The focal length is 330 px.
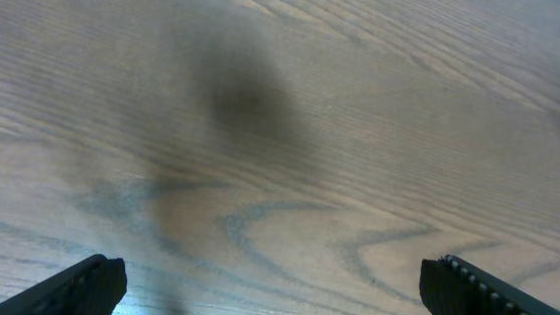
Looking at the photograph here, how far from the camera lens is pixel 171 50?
29.7 cm

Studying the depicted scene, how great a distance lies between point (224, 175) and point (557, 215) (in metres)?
0.395

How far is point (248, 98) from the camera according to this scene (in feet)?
1.011

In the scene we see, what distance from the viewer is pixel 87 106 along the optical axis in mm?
265

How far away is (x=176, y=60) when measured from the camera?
11.65 inches

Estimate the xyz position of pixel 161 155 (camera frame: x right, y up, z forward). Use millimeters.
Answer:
(-99, 1, 273)

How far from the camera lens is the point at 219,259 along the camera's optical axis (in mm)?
268

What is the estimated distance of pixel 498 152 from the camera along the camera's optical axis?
38.5cm

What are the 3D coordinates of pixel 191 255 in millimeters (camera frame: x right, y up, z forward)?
(-71, -79, 262)

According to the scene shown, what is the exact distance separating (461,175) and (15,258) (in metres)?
0.413

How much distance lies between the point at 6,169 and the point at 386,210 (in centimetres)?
32.3

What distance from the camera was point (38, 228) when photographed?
23.6 centimetres

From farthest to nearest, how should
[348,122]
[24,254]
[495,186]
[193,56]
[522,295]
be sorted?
[495,186] > [348,122] > [193,56] > [24,254] > [522,295]

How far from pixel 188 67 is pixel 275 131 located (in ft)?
0.327

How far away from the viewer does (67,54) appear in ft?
0.884

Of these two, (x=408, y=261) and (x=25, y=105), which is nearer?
(x=25, y=105)

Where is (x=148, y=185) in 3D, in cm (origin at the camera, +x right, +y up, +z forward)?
(-10.7, -2.3, 26.5)

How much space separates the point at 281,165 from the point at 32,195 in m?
0.197

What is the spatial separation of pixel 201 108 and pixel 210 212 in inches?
3.64

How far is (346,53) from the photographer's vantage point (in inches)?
13.90

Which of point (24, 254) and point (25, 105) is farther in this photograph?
point (25, 105)

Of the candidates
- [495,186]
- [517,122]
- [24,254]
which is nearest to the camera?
[24,254]
